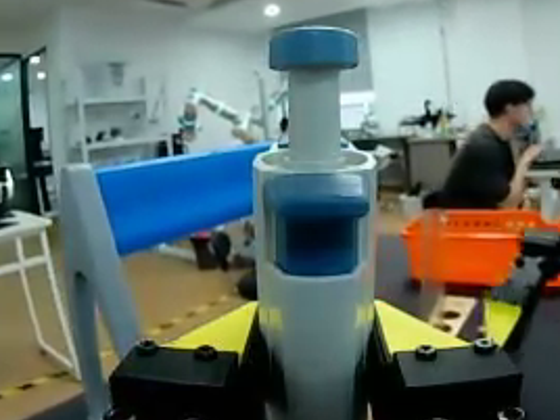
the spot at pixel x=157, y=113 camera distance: 5.21 meters
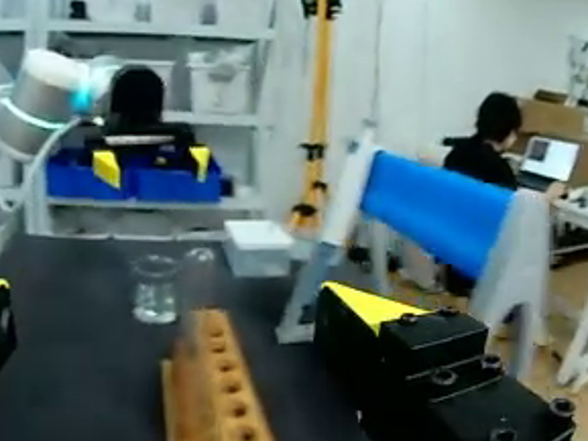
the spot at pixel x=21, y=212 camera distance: 1.98 meters
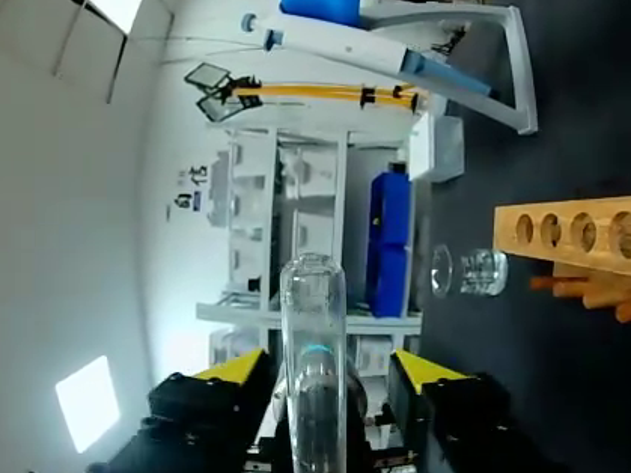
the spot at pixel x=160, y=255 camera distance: 2.46 meters
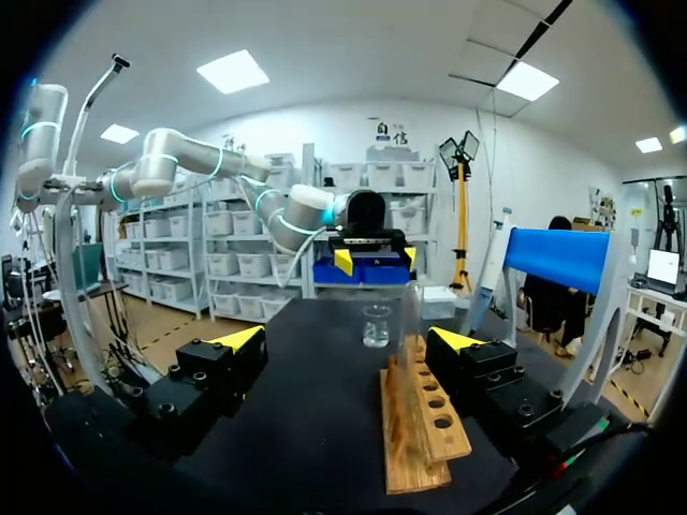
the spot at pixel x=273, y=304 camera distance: 2.02 meters
